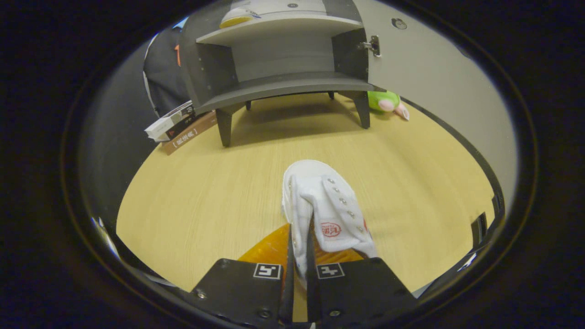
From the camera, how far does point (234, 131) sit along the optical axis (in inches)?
15.61

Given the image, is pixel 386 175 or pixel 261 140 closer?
pixel 386 175

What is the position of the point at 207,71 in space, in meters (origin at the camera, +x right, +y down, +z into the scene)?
(-0.192, -0.241, 0.204)

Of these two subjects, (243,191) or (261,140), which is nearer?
(243,191)

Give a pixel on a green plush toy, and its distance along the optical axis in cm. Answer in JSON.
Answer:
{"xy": [387, 101], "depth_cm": 31.7}

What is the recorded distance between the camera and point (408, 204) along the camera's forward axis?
168 mm

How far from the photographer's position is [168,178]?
0.27 metres

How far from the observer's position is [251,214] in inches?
7.38

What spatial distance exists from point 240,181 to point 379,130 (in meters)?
0.35

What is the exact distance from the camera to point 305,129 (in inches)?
14.15

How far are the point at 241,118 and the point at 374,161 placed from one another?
1.479 ft

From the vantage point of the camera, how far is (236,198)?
0.691 ft

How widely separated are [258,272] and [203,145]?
417 mm

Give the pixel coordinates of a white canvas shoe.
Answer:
(327,203)

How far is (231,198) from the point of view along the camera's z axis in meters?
0.21

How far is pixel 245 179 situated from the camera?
24.3cm

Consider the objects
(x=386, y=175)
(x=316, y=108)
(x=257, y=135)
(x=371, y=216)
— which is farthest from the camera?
(x=316, y=108)

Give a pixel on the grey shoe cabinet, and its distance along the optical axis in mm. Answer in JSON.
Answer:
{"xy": [283, 68], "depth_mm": 397}

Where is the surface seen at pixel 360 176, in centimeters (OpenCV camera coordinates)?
(10.0, 1.0, 22.3)

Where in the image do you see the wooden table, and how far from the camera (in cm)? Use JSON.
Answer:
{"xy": [205, 191], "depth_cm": 22.7}

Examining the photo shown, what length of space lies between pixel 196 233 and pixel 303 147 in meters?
0.26
